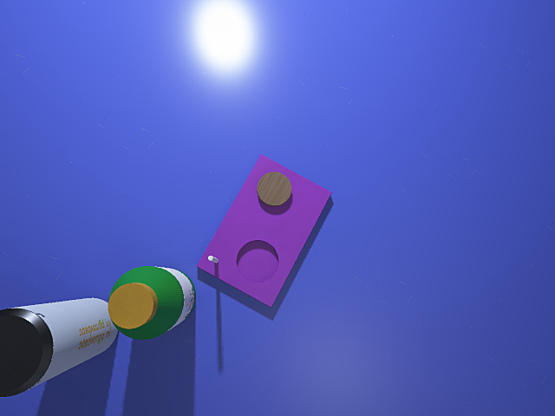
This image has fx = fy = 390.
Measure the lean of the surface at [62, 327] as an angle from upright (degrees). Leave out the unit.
0
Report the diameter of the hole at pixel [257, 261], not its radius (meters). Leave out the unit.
0.04
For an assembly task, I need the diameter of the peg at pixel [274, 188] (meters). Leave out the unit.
0.03
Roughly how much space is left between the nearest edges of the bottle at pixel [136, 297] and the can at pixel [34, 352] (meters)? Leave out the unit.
0.02
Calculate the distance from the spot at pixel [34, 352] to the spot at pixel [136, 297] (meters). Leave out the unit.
0.07
